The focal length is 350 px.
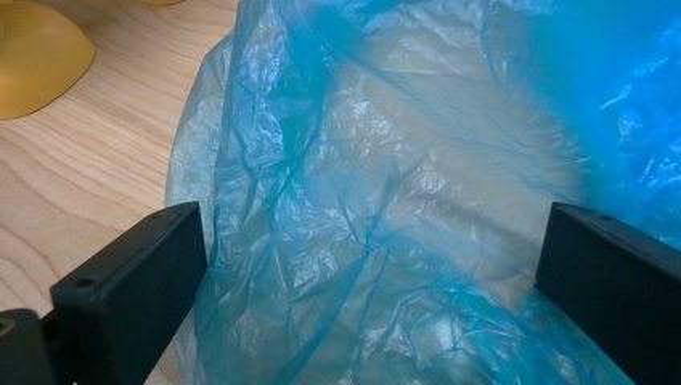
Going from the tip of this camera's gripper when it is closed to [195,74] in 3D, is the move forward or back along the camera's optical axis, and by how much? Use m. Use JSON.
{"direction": "forward", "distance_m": 0.020}

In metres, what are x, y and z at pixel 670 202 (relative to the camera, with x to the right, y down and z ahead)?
(0.082, 0.003, 0.086)

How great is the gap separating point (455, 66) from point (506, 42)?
21 mm

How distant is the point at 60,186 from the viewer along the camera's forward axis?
0.369 ft

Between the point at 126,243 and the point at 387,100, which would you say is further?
the point at 387,100

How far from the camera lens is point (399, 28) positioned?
5.38 inches

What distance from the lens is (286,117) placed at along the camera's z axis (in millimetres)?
119

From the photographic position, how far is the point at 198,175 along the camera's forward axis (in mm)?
111

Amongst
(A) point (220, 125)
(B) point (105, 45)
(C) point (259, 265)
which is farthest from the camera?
(B) point (105, 45)

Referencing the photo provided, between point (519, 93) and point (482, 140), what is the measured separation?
2.4 cm

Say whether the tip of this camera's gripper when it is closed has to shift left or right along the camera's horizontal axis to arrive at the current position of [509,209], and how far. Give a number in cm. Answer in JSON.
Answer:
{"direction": "right", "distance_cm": 4.4}

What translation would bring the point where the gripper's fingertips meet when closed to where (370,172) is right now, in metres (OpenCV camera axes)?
(0.001, -0.013, 0.000)

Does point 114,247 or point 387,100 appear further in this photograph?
point 387,100

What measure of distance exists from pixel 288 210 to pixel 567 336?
7.8 centimetres

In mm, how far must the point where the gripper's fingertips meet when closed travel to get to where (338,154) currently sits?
21

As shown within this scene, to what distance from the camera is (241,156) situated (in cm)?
11.2

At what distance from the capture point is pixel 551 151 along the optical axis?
0.114 m

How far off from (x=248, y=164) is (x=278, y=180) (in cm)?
1.1

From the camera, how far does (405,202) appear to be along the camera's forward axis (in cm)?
10.8

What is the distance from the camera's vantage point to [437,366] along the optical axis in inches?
3.49

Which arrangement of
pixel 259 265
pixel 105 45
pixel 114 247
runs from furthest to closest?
pixel 105 45 → pixel 259 265 → pixel 114 247

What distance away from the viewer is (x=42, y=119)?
0.124m

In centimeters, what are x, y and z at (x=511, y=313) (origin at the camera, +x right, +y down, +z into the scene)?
(4.1, 2.9, 8.4)

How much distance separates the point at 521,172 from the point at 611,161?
0.023 m

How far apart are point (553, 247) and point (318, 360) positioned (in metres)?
0.059

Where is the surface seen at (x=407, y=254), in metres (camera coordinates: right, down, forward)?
(0.020, 0.018, 0.102)
